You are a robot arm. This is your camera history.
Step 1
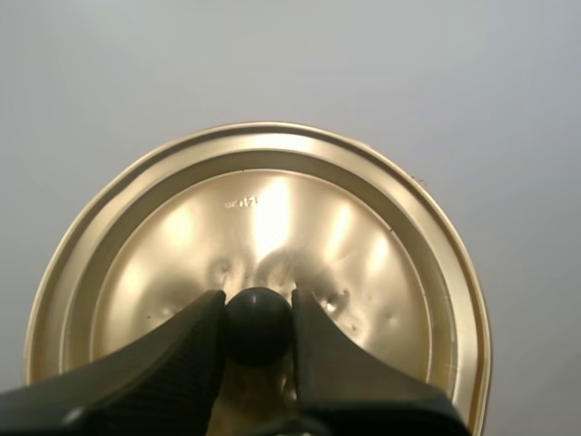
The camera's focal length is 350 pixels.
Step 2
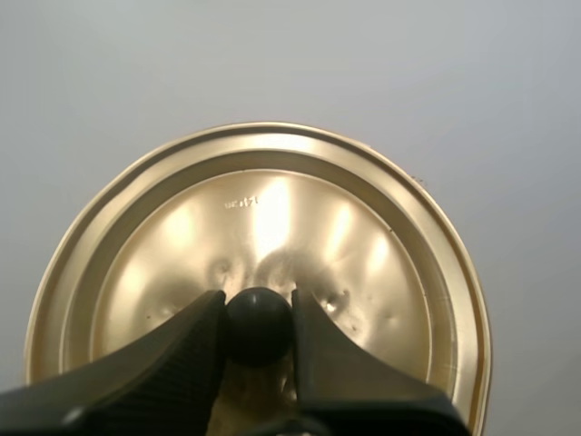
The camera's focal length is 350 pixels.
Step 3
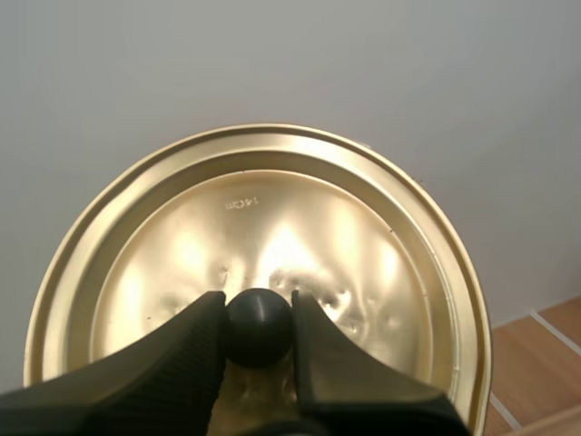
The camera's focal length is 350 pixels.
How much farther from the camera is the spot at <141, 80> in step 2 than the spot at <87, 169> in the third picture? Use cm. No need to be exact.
7 centimetres.
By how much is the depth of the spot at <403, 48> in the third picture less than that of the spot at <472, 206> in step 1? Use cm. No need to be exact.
6 centimetres.
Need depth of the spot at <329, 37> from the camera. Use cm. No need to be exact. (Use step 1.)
35 centimetres.
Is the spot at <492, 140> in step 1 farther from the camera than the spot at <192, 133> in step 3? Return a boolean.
True
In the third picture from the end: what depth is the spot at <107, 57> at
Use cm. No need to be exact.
36 centimetres.
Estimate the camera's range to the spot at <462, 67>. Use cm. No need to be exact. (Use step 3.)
33 centimetres.
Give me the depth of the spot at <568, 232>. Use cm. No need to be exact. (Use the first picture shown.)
37 centimetres.
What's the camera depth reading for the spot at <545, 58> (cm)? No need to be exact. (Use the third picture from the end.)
36 centimetres.
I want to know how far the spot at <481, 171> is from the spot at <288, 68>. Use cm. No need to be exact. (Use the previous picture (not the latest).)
23 centimetres.
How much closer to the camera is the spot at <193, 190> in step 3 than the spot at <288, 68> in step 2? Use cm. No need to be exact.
20 centimetres.
